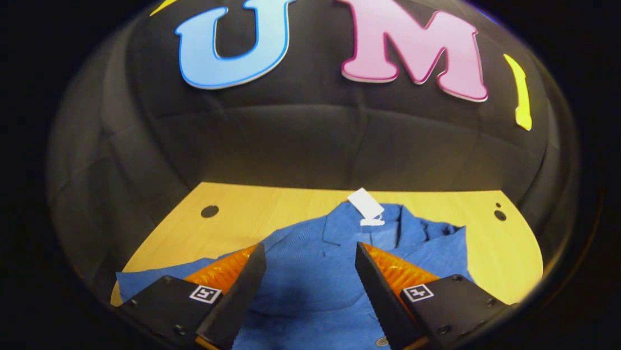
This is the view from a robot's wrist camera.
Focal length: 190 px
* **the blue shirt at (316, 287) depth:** 9 inches
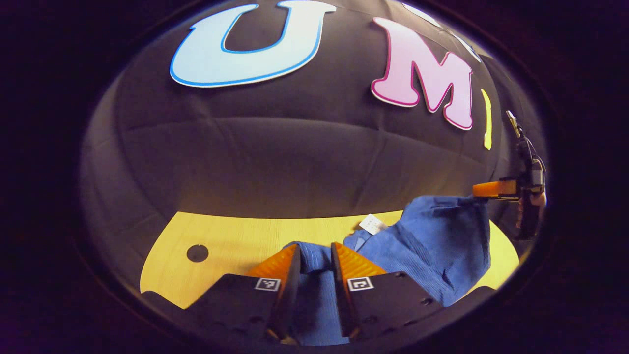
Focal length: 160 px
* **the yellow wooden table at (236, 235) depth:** 14 inches
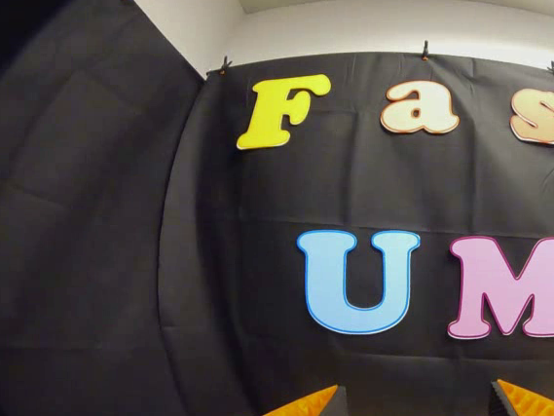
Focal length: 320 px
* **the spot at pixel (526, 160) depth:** 28 inches
